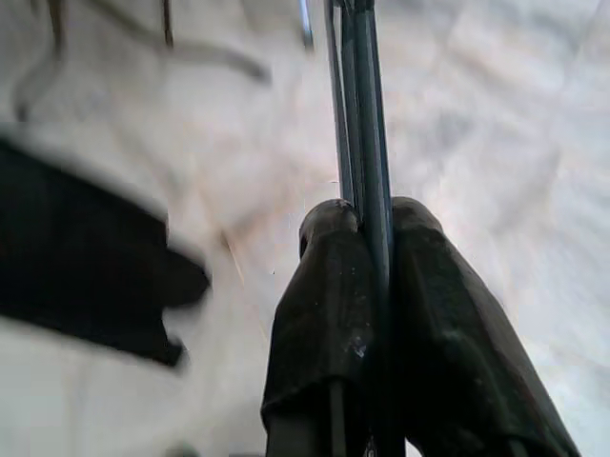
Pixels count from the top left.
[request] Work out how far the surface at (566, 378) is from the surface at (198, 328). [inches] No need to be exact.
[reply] approx 26 inches
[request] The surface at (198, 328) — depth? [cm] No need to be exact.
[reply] About 74 centimetres from the camera.
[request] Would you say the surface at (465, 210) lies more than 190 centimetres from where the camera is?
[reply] No.
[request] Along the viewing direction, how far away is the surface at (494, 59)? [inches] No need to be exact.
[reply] Close to 35 inches.
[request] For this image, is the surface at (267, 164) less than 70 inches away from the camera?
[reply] Yes.
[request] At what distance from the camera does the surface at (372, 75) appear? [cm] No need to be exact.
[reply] The surface at (372, 75) sits about 8 centimetres away.
